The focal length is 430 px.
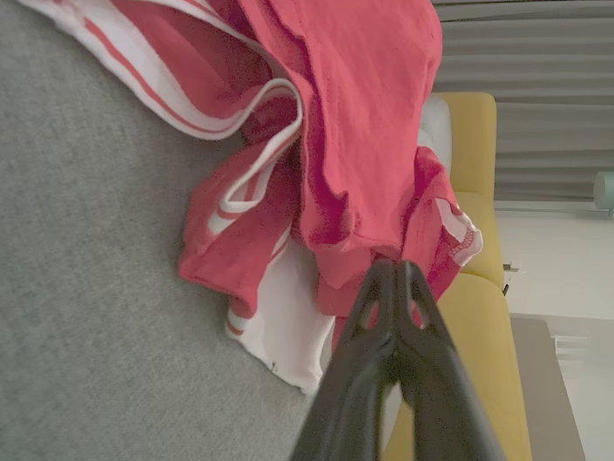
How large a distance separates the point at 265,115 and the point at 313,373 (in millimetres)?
179

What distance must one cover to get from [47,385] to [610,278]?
8.624 ft

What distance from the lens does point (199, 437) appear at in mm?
182

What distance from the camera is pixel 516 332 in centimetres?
177.0

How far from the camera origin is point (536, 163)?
334.9cm

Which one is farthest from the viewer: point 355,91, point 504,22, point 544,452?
point 504,22

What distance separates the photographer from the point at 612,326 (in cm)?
173.2

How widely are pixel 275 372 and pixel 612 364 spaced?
2.216 metres

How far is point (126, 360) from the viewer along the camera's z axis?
14.8 cm

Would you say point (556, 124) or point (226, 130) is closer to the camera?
point (226, 130)

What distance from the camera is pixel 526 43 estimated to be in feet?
10.082

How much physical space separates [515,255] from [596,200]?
106.3 centimetres

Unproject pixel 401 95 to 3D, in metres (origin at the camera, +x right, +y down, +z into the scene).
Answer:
(0.043, -0.062, 0.191)

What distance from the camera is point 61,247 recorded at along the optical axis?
126mm

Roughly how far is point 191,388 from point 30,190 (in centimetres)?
9.5

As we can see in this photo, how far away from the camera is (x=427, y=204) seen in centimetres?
21.0

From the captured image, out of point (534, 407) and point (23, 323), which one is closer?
point (23, 323)

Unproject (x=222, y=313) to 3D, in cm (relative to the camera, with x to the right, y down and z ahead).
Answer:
(-3.5, 3.6, 19.3)

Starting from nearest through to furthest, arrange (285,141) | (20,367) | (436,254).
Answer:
(20,367) < (285,141) < (436,254)

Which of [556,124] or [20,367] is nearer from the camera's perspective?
[20,367]

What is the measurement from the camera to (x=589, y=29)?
2885mm

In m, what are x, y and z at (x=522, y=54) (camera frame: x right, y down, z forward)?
(1.678, -1.393, 3.106)
